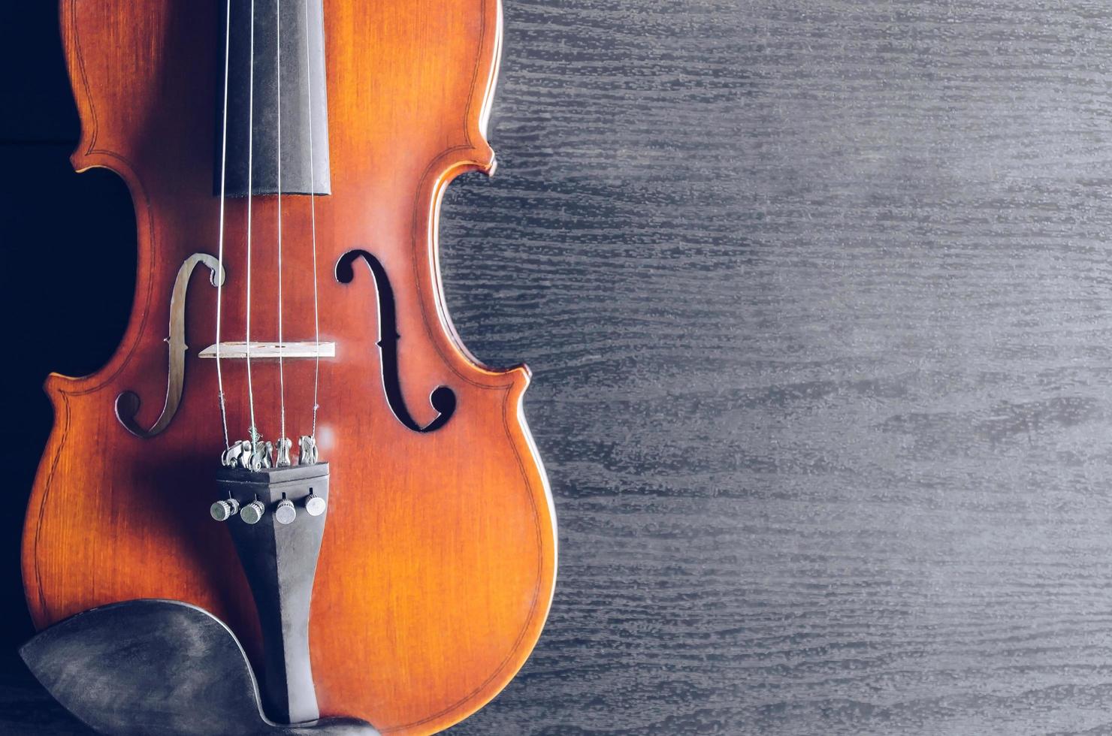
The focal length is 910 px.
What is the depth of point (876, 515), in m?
0.420
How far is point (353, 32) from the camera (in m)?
0.349
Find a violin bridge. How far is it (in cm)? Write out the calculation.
Position in the image: (270, 351)
Opposite edges: (200, 351), (335, 349)
Span in pixels = √((335 - 200)² + (351 - 349)²) = 135 px
True span ≈ 5.0 cm
Depth = focal length × true span / span in pixels = 910 × 5.0 / 135 = 33.7 cm
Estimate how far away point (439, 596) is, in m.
0.341
